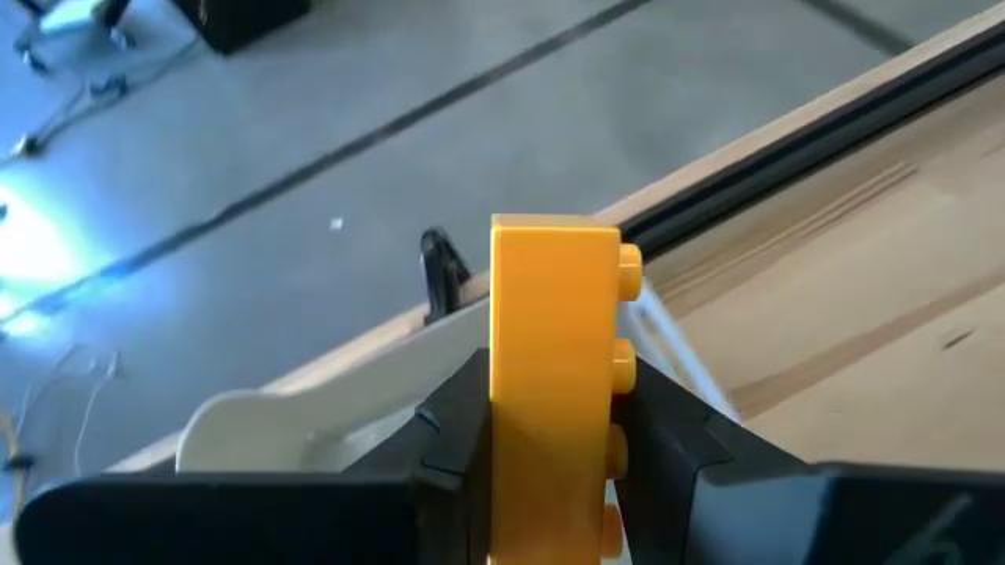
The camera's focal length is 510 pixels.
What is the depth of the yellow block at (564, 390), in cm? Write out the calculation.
Real size ≈ 2.3 cm
Endpoints: (490, 390), (632, 390)
Apparent size = 632 − 490 = 142 px
Depth = focal length × real size ÷ apparent size = 510 × 2.3 ÷ 142 = 8.3 cm
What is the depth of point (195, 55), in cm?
244.5
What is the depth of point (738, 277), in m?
0.271
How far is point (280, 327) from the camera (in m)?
1.480
